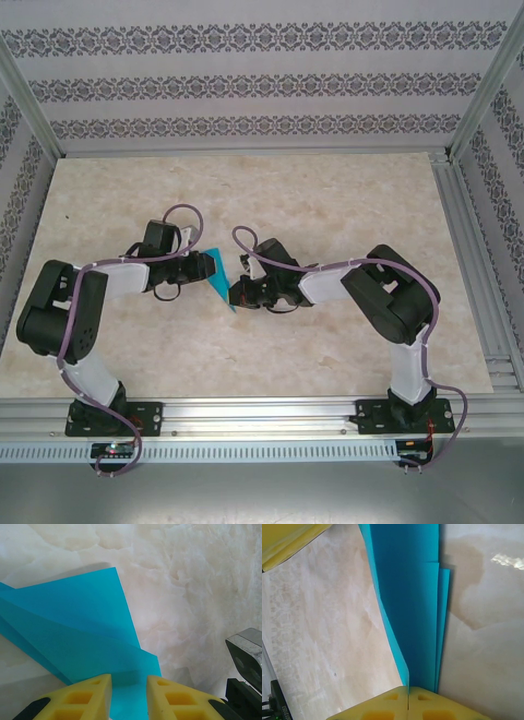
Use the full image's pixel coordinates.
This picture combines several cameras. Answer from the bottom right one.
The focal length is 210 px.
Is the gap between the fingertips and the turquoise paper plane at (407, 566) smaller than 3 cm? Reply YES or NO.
NO.
